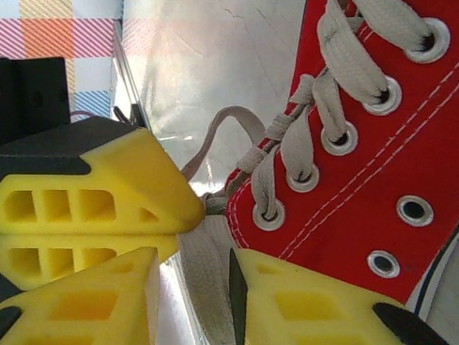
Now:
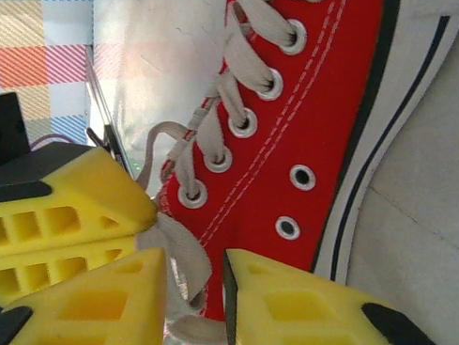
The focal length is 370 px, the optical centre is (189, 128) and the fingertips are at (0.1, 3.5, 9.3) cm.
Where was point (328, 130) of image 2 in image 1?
out of view
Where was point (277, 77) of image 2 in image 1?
[394, 88]
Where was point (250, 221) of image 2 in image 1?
[333, 250]
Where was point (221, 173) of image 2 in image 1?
[304, 192]
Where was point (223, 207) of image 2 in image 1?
[303, 231]
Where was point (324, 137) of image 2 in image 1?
[455, 169]
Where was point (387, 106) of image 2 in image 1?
out of view
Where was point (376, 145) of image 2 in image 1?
out of view
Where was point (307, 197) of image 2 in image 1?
[417, 234]
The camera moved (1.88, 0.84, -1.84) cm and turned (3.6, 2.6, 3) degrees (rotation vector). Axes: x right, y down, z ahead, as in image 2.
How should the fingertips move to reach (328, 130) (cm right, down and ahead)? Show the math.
Match in image 1: out of view, so can't triangulate
Estimated depth ≈ 10.0 cm
Right of the camera = (x - centre x) × depth / focal length = (328 - 189) × 10.0 / 370 = 3.8 cm
Down from the camera = (y - centre y) × depth / focal length = (130 - 128) × 10.0 / 370 = 0.1 cm
From the fingertips = (right, down, depth) - fingertips = (3.8, 0.1, 10.0) - (0.1, 3.5, 9.3) = (3.7, -3.4, 0.7) cm
Between the fingers? no
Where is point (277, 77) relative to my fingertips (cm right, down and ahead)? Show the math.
Match in image 1: (394, 88)
Lens distortion: small
Corrected for the turn = (394, 88) rotated by (-3.6, -2.6, -3) degrees = (370, 102)
Parallax in x = 370 - 277 = 93 px
Pixels from centre = 370 - 189 = 181 px
Depth = (focal length × move right - pixels from centre × move ahead) / parallax = (370 × 1.88 - 181 × (-1.84)) / 93 = (695.6 - (-333.04)) / 93 = 1028.64 / 93 = 11.1 cm
Right of the camera = (x - centre x) × depth / focal length = (277 - 189) × 11.1 / 370 = 2.6 cm
Down from the camera = (y - centre y) × depth / focal length = (77 - 128) × 11.1 / 370 = -1.5 cm
From the fingertips = (right, down, depth) - fingertips = (2.6, -1.5, 11.1) - (0.1, 3.5, 9.3) = (2.5, -5.0, 1.8) cm
Between the fingers? no
